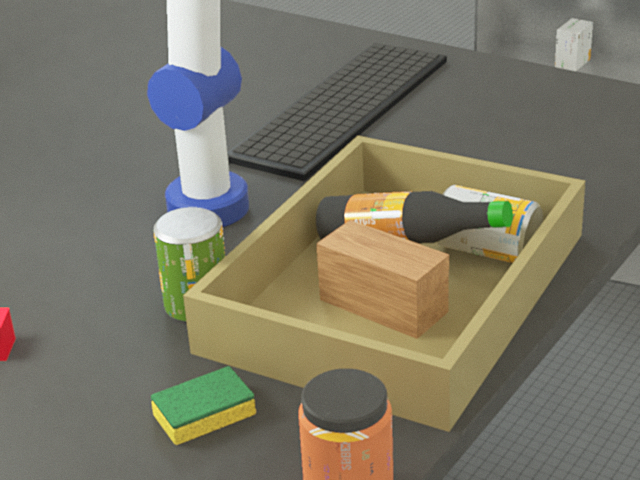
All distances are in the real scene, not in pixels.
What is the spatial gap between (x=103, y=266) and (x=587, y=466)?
3.170 ft

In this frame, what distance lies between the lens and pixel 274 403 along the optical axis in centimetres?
123.5

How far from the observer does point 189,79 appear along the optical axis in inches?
56.11

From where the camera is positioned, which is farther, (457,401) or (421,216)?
(421,216)

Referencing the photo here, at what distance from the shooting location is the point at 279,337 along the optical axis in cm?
123.6

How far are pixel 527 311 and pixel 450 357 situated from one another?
208mm

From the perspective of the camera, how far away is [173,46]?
1.43 meters

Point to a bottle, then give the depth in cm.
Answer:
(412,214), 137.3 cm

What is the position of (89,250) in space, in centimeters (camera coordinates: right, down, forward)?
(-28.3, 1.3, 150.5)

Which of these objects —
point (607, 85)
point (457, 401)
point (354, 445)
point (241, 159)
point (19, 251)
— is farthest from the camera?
point (607, 85)

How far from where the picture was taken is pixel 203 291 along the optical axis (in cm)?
128.5

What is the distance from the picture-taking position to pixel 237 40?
6.767 ft

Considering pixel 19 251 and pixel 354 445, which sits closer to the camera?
pixel 354 445

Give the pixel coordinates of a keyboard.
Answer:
(335, 111)

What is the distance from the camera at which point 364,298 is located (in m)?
1.33

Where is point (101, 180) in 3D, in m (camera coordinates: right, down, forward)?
(-0.296, -0.081, 1.660)

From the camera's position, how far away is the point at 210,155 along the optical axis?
59.15 inches

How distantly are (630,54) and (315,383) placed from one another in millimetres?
1550

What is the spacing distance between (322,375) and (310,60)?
3.239 feet
